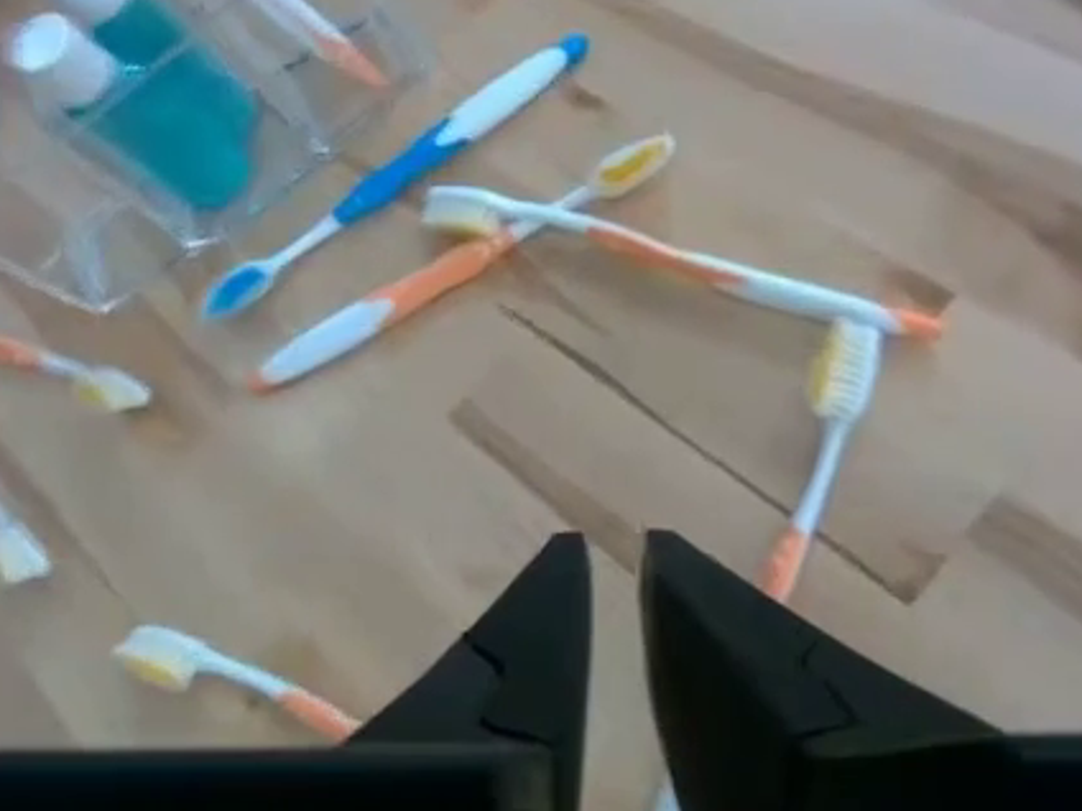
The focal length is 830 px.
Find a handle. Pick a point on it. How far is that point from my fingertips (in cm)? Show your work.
Where the fingertips would meet: at (629, 573), depth ≈ 10.9 cm
Handle: at (511, 93), depth ≈ 31.7 cm
Forward = object depth − fingertip depth = 31.7 − 10.9 = 20.8 cm
Right of the fingertips ≈ -2.5 cm
Down from the fingertips ≈ -14.8 cm
Total distance = √(forward² + right² + down²) = √(20.8² + (-2.5)² + (-14.8)²) = 25.7 cm
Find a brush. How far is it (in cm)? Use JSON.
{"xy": [631, 164], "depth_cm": 28.7}
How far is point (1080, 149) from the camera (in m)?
0.26
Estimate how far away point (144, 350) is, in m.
0.34
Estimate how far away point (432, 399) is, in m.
0.30
